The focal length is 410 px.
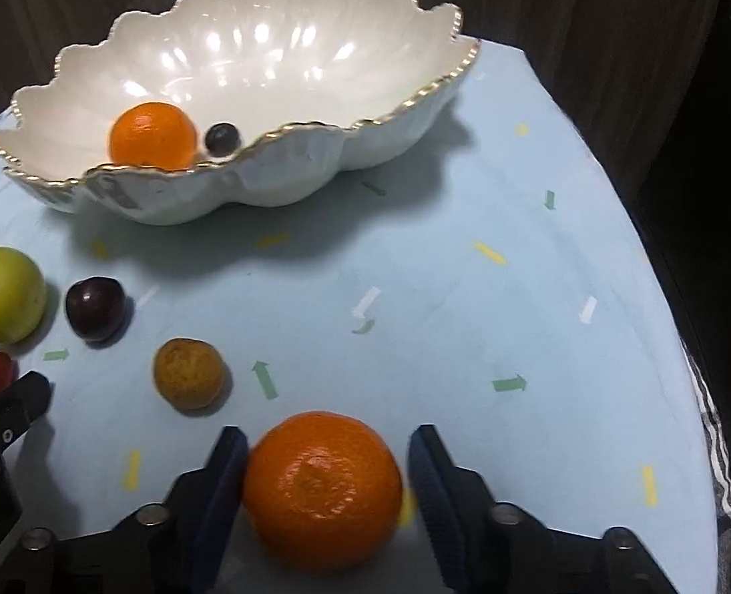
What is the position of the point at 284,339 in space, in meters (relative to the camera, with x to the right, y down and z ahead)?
(-0.031, 0.016, 0.155)

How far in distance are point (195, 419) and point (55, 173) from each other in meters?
0.162

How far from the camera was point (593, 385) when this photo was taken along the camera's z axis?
0.142m

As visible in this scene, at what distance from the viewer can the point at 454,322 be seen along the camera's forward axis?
0.524 ft

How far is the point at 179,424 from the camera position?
0.134m

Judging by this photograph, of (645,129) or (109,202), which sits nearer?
(109,202)

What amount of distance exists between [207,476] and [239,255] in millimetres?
114

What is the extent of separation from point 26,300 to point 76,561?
13.7 centimetres

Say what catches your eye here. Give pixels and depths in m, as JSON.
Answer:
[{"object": "worktop", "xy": [455, 336], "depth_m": 0.156}, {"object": "mandarin", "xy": [322, 489], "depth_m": 0.093}, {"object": "small dark grape", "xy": [222, 138], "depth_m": 0.207}]

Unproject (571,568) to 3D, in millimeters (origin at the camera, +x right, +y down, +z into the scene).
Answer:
(43, 53, 62)

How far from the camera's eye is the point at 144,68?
259 mm

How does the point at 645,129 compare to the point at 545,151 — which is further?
the point at 645,129

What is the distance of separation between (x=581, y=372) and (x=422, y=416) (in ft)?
0.220

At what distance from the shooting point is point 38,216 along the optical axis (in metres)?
0.198

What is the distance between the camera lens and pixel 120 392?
0.139 metres

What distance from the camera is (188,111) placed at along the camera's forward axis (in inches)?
9.83

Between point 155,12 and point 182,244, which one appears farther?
point 155,12

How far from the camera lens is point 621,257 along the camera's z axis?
0.581ft
